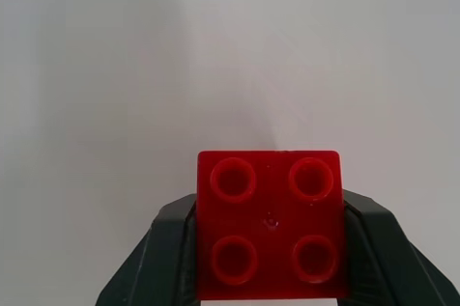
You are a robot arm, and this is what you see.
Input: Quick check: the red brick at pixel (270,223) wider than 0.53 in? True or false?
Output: true
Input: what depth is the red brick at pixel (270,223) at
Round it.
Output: 3 in
